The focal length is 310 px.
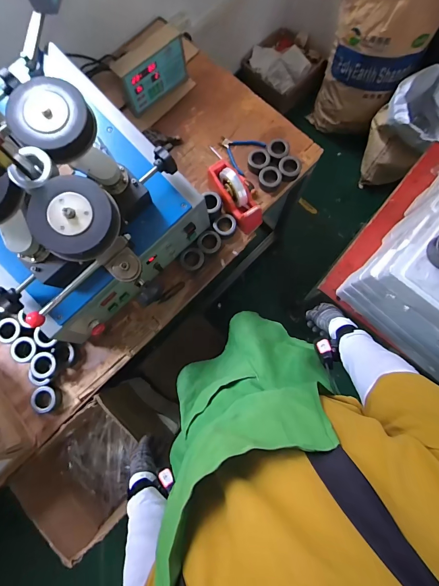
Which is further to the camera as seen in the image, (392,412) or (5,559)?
(5,559)

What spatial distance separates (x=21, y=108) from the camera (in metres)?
0.523

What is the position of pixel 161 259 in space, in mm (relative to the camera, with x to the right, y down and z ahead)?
(-155, -89, 825)

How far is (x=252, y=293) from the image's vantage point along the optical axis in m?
1.640

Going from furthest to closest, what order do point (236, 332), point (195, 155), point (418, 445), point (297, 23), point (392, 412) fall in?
point (297, 23) → point (195, 155) → point (236, 332) → point (392, 412) → point (418, 445)

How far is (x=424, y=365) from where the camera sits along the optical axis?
819mm

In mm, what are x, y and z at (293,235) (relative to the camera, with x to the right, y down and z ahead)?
(430, -332, 1784)

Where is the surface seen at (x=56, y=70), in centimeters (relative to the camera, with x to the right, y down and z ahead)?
(-41.0, -56.1, 77.7)

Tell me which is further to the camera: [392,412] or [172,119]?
[172,119]

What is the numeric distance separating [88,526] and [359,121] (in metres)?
1.932

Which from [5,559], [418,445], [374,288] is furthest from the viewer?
[5,559]

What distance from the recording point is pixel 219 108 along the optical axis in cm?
101.1

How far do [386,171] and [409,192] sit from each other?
70.6 centimetres

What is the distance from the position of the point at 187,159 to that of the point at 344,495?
969 mm

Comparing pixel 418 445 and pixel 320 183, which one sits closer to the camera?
pixel 418 445

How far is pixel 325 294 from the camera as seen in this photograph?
2.899 ft

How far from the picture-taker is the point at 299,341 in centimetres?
77.1

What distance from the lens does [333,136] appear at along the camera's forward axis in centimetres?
163.6

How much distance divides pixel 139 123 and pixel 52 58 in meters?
0.296

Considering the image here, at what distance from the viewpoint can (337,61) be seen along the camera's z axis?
4.498ft

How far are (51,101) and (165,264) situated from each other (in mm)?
432

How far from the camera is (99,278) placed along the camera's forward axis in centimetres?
70.4

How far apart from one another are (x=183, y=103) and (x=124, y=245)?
676 millimetres
